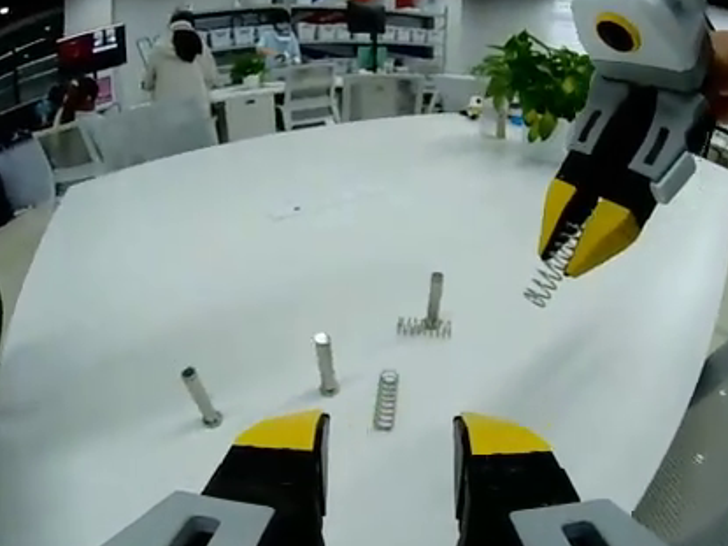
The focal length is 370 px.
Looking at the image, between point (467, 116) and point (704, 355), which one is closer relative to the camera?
point (704, 355)

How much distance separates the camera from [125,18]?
3.725m

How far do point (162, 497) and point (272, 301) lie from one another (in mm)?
237

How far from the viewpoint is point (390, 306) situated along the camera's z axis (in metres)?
0.383

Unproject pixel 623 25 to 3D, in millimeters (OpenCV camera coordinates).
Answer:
(127, -122, 119)

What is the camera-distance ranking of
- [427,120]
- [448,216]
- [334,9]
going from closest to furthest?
1. [448,216]
2. [427,120]
3. [334,9]

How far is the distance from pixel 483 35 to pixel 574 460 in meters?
7.765

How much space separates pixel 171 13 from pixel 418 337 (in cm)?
616.5

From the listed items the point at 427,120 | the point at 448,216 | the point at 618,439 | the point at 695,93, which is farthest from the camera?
the point at 427,120

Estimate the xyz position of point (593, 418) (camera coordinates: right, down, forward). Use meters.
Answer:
(0.183, 0.124, 0.244)

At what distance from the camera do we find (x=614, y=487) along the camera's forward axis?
18.9 cm

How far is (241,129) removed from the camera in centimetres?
272.5

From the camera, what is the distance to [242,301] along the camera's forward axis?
0.395 m

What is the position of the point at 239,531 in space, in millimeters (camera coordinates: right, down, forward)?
(-24, 47, 53)

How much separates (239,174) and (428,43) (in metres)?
6.790

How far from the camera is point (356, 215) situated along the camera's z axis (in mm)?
575

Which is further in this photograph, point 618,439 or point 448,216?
point 448,216

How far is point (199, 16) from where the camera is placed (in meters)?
4.017

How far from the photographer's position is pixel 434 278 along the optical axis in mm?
327

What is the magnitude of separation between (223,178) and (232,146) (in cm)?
30.0

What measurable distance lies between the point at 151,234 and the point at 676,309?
77.0 cm

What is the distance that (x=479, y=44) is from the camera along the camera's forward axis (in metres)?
6.070

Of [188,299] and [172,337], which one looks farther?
[188,299]
